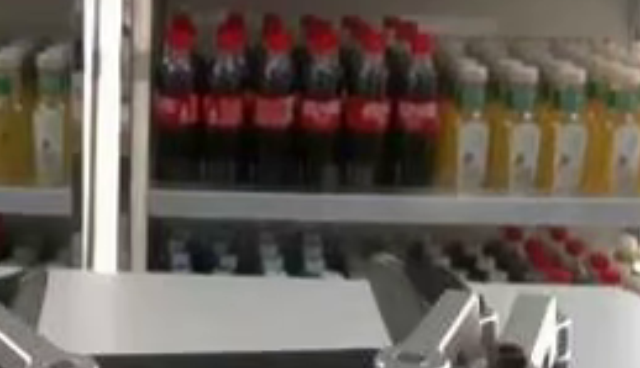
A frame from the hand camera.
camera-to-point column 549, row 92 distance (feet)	4.1
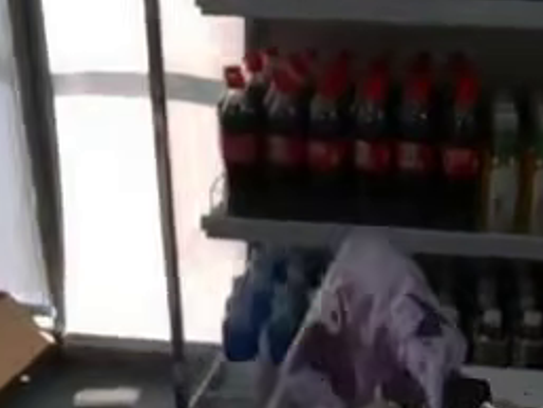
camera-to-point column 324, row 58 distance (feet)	4.2
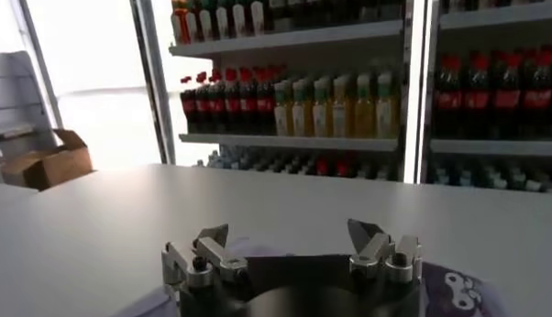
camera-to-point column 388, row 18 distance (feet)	3.1
